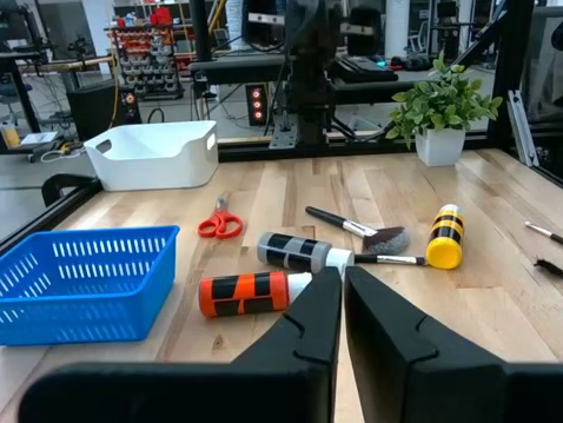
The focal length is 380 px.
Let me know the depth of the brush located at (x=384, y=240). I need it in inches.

~16.4 in

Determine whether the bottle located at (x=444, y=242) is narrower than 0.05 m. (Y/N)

Y

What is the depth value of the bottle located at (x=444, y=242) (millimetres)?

~378 mm

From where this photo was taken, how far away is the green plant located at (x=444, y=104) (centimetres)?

~59.7 cm

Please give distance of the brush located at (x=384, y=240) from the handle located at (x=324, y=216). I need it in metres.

~0.104 m

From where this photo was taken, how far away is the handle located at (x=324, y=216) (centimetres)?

~49.6 cm

